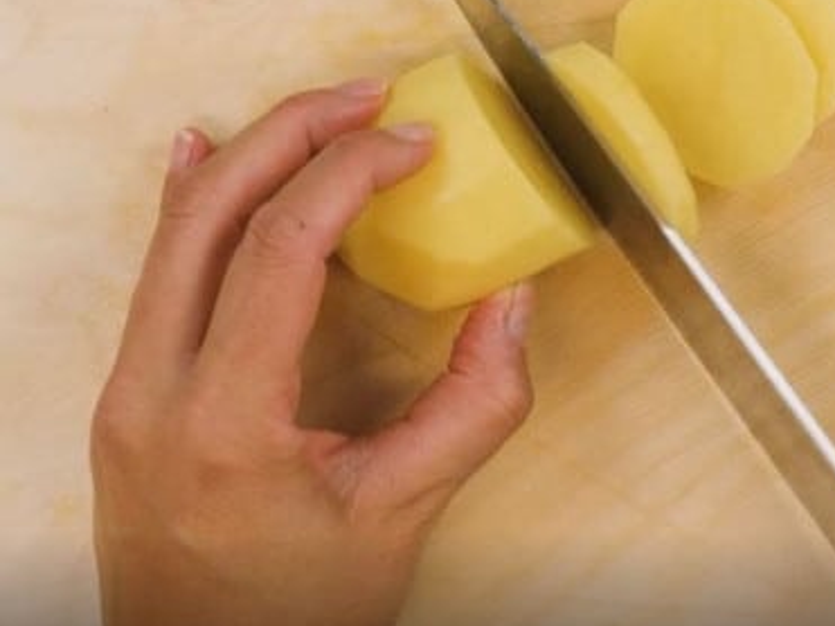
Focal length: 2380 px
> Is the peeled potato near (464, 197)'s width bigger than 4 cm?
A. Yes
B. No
A
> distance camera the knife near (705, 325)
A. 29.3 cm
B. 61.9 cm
B
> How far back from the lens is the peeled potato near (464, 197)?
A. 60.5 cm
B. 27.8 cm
A
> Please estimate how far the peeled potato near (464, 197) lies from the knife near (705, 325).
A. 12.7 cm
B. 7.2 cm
B
